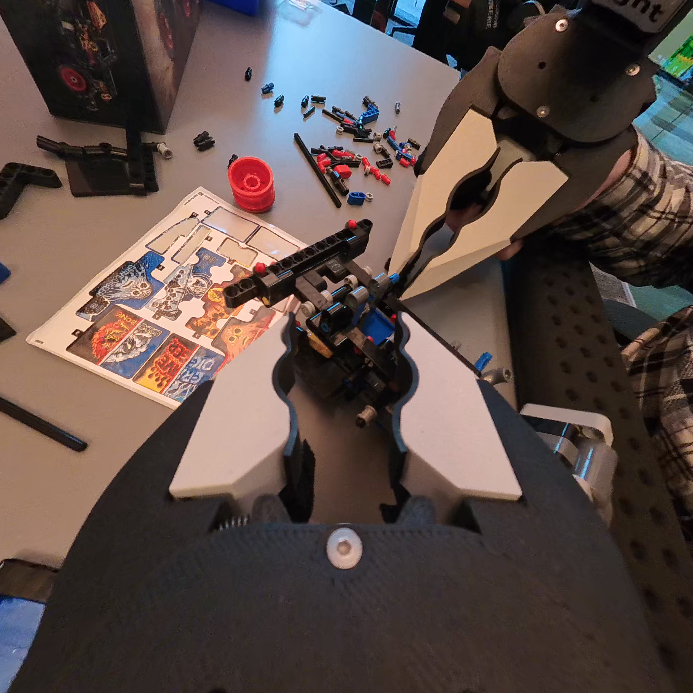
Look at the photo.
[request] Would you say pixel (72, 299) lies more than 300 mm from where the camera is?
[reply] no
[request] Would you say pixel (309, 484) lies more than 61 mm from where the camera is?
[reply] yes
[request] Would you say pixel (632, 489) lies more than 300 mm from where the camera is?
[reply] no
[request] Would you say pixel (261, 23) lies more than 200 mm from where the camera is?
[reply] yes
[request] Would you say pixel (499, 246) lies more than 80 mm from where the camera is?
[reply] yes
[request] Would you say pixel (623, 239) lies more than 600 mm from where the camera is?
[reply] no
